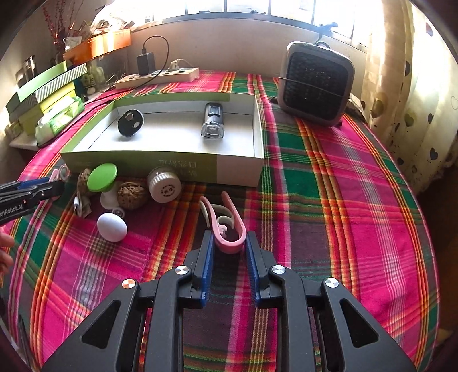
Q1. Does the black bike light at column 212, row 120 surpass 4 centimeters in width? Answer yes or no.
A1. No.

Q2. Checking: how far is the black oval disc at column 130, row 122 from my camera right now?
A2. 0.203 meters.

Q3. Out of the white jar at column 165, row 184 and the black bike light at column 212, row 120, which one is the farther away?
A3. The black bike light.

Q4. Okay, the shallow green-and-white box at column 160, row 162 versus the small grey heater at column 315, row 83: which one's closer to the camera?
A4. The shallow green-and-white box.

